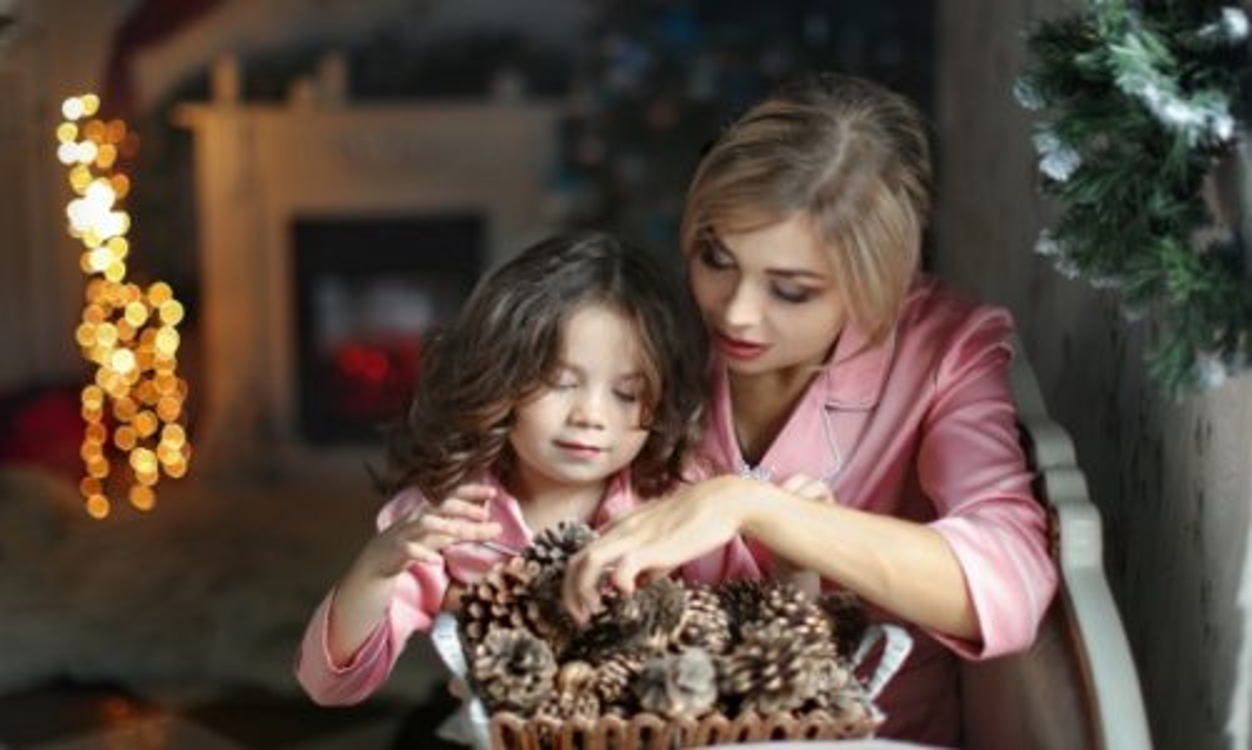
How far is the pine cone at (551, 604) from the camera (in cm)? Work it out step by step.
Edges: (544, 564), (564, 656)
Real size ~ 6.4 cm
Size in the image = sqrt((564 - 544)**2 + (656 - 564)**2) = 94 px
Focal length ~ 1650 px
Distance = focal length * real size / size in the image = 1650 * 6.4 / 94 = 112.3 cm
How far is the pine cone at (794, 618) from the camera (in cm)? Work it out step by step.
Edges: (760, 604), (836, 640)
Real size ~ 5.7 cm
Size in the image = sqrt((836 - 760)**2 + (640 - 604)**2) = 84 px
Distance = focal length * real size / size in the image = 1650 * 5.7 / 84 = 112.0 cm
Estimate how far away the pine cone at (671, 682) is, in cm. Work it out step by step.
Edges: (634, 686), (717, 686)
Real size ~ 5.3 cm
Size in the image = 717 - 634 = 83 px
Distance = focal length * real size / size in the image = 1650 * 5.3 / 83 = 105.4 cm
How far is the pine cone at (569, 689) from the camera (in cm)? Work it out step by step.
Edges: (537, 713), (601, 713)
Real size ~ 4.1 cm
Size in the image = 601 - 537 = 64 px
Distance = focal length * real size / size in the image = 1650 * 4.1 / 64 = 105.7 cm
